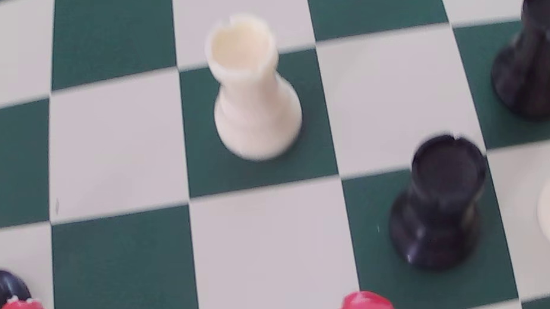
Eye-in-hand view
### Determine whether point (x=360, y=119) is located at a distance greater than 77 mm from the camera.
yes

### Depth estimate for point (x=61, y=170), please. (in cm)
18.6 cm

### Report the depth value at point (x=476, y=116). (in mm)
181 mm

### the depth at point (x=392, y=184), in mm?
175 mm

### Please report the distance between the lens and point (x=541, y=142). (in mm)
176 mm

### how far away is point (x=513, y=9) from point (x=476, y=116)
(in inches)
1.4 in

